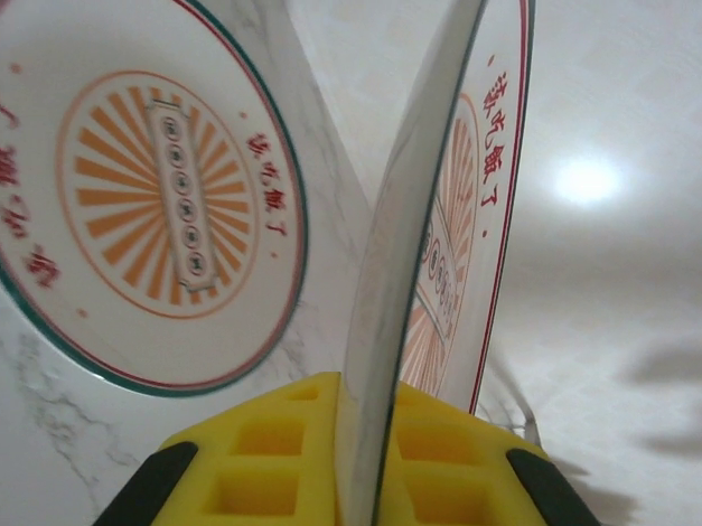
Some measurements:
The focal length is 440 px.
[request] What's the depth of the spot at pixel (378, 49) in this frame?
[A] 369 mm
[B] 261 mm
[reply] [A] 369 mm
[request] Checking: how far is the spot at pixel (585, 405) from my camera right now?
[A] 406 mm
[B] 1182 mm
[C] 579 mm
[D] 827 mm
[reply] [C] 579 mm
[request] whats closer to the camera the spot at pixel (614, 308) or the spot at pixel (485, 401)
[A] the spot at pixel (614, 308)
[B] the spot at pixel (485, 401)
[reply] [A] the spot at pixel (614, 308)
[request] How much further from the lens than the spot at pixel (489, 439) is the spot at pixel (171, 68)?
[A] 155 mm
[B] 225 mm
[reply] [A] 155 mm
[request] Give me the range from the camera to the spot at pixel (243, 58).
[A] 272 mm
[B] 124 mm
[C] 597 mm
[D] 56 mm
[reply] [A] 272 mm
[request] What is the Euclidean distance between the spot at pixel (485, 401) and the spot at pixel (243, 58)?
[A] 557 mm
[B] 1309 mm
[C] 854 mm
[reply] [A] 557 mm
